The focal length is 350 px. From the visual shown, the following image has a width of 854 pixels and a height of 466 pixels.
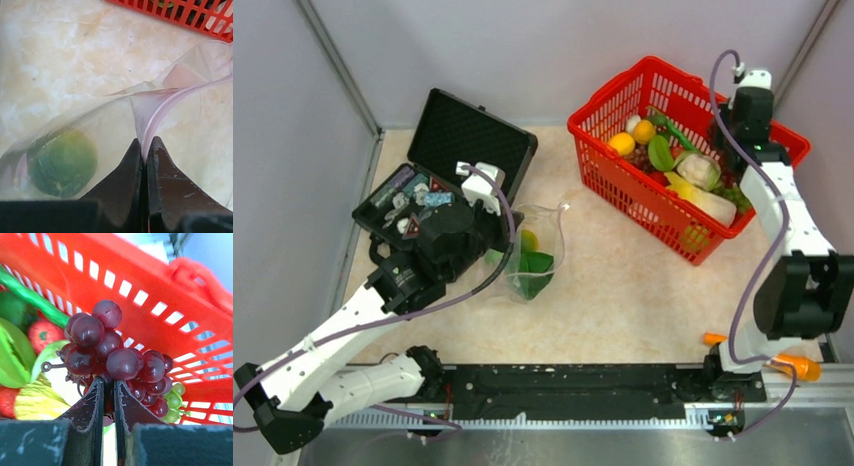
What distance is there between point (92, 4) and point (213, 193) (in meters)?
0.33

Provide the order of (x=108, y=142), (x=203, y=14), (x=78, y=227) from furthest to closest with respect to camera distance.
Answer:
(x=203, y=14)
(x=108, y=142)
(x=78, y=227)

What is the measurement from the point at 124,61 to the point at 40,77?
0.12 metres

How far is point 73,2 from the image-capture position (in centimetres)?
52.3

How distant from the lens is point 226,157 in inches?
18.10

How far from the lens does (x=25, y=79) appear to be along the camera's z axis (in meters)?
0.47

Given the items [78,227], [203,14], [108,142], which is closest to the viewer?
[78,227]

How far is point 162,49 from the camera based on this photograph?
20.07 inches

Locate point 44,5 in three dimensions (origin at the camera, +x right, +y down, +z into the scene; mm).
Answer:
(-105, -165, 515)

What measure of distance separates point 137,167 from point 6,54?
0.41 m

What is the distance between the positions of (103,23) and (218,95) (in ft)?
0.65

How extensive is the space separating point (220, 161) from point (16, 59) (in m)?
0.31

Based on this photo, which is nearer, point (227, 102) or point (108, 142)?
point (108, 142)

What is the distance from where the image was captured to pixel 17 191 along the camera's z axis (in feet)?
1.34

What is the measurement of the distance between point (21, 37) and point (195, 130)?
0.894 ft

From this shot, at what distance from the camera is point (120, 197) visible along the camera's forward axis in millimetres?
85

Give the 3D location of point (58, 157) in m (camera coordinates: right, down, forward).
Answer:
(-0.067, 0.048, 0.421)

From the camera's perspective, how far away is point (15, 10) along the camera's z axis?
50.6 centimetres

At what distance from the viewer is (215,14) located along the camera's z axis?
459 mm

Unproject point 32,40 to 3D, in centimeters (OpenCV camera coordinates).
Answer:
(-11.6, -10.7, 49.2)

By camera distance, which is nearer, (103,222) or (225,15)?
(103,222)

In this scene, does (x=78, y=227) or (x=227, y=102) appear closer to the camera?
(x=78, y=227)

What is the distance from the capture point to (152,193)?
3.54 inches
